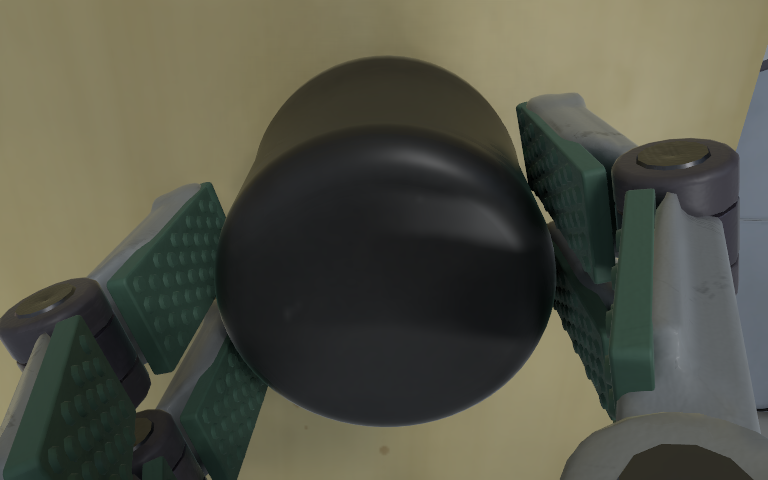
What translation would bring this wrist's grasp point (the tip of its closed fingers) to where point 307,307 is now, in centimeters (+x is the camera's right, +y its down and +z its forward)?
(-1.5, 0.7, -1.8)

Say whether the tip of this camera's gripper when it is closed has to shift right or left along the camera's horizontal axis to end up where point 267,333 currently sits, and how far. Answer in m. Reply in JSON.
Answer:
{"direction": "left", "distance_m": 0.023}

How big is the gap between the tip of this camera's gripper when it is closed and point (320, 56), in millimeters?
91

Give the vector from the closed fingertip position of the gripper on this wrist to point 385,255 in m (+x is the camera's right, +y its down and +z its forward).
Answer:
(0.000, -0.003, -0.023)

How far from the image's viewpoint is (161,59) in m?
0.19

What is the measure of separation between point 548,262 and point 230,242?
0.196 ft

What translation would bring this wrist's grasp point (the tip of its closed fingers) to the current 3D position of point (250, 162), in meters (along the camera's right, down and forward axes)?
(-0.047, -0.033, 0.075)

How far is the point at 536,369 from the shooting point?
242 millimetres

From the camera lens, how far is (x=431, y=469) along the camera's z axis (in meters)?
0.27

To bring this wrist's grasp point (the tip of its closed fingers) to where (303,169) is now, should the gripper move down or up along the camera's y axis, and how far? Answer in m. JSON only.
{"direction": "up", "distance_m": 0.018}

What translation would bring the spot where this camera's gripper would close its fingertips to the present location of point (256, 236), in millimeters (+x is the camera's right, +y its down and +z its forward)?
(-23, -7, -24)

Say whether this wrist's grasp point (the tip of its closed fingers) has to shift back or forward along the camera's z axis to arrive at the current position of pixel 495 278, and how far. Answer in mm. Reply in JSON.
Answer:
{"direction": "back", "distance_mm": 21}

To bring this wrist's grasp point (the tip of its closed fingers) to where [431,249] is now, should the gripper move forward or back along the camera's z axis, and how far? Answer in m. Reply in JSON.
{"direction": "back", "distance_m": 0.023}

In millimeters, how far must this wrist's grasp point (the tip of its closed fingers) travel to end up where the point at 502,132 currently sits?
47

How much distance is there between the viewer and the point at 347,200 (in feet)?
0.33

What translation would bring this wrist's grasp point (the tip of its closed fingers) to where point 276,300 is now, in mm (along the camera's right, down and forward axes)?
(-21, 5, -18)

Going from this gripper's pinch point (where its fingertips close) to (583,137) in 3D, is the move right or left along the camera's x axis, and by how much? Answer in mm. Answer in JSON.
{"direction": "right", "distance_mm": 33}

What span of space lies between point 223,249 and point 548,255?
0.06 meters

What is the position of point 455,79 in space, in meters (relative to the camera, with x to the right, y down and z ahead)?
(0.018, -0.041, 0.148)

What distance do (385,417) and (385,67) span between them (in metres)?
0.08
